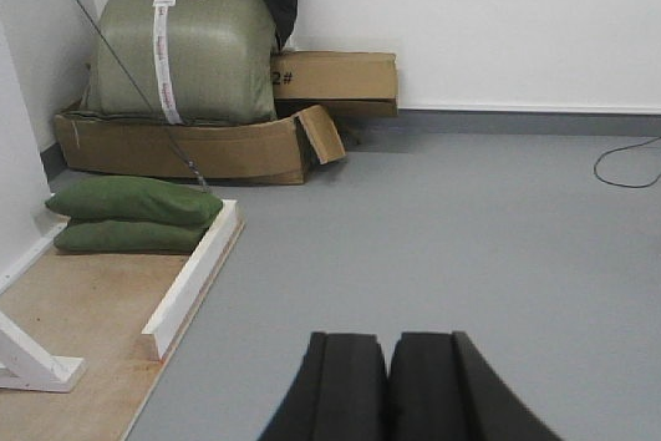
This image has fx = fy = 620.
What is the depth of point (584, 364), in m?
1.44
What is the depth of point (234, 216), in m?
1.94
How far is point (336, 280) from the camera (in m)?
1.73
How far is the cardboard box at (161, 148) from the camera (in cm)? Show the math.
Physical size ≈ 101.3 cm
Opposite edges: (63, 151), (342, 144)
Size in pixels = √((342 − 63)² + (151 − 144)²) = 279 px
Distance = focal length × physical size ÷ size in pixels = 620 × 101.3 ÷ 279 = 225.1 cm
